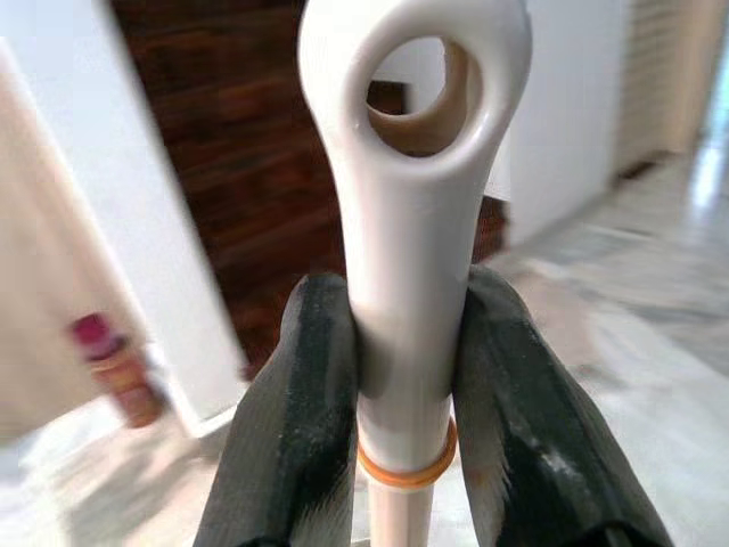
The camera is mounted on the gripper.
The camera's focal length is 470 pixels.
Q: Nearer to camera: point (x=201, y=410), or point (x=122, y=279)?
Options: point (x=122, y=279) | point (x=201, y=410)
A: point (x=122, y=279)
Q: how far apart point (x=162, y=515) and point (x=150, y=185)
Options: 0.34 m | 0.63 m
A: 0.63 m
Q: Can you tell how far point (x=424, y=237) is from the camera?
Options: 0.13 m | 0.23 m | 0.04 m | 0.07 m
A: 0.07 m
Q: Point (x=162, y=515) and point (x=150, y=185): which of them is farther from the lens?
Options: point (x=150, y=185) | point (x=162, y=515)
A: point (x=162, y=515)
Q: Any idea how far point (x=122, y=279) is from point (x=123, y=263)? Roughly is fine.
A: 0.03 m
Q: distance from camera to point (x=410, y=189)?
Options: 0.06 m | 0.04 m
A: 0.06 m
